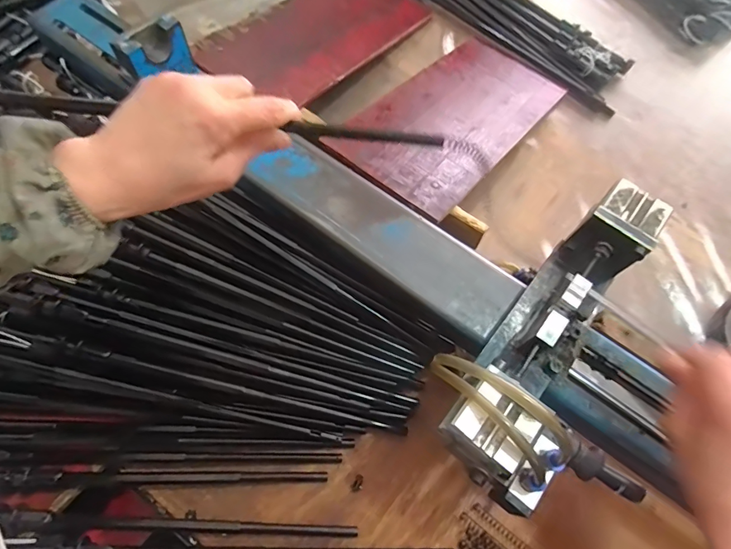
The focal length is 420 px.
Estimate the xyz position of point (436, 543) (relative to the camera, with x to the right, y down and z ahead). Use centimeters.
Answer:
(6.9, 26.0, 39.1)

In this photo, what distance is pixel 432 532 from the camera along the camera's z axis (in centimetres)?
39.5

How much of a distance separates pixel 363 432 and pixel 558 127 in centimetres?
50.5

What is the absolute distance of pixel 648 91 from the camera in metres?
0.653

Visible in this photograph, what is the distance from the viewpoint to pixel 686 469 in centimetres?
30.9

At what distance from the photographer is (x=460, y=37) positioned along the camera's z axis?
679mm

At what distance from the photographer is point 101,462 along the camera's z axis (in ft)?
1.263

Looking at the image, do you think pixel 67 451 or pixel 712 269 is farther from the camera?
pixel 712 269

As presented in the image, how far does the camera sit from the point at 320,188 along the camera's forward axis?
0.445 m

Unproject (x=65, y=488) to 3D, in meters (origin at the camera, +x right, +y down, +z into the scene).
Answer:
(-0.276, 0.197, 0.369)

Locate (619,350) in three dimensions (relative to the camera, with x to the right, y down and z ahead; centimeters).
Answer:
(23.0, 7.0, 38.0)

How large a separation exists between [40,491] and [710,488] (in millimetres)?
548

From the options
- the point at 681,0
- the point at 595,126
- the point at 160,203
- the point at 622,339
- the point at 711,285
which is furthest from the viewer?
the point at 681,0

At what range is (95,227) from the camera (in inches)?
9.77

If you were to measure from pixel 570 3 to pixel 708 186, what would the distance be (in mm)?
375

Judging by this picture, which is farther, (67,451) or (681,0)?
(681,0)

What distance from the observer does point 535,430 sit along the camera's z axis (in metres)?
0.281

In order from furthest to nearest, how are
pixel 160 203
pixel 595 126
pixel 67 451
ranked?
pixel 595 126
pixel 67 451
pixel 160 203

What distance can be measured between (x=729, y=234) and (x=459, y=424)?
1.718 feet

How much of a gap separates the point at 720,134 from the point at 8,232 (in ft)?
2.738

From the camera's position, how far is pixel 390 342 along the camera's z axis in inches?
17.47

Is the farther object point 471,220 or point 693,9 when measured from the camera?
point 693,9

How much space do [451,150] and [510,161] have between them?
11.6 centimetres
